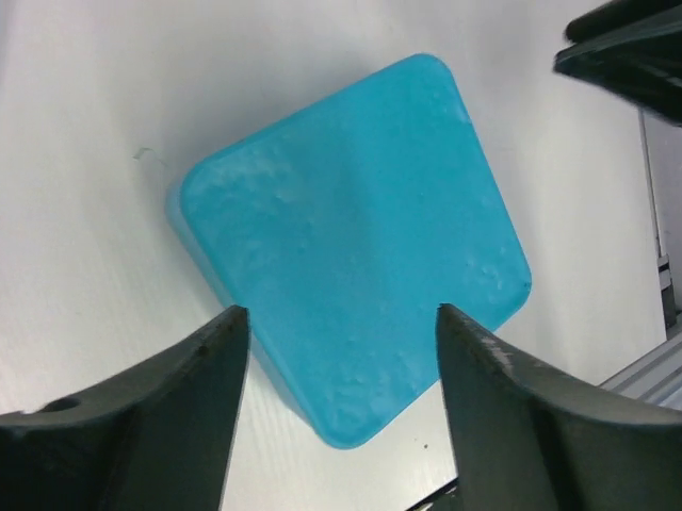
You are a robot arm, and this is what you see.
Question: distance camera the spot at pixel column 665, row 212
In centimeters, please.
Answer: Roughly 55 centimeters.

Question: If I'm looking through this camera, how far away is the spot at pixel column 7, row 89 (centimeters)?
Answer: It's roughly 24 centimeters from the lens.

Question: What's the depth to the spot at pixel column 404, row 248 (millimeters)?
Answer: 276 millimeters or so.

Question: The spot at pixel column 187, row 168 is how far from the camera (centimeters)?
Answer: About 28 centimeters from the camera.

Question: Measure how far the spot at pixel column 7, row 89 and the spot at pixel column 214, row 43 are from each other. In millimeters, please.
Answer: 114 millimeters

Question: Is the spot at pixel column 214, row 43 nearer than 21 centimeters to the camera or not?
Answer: No

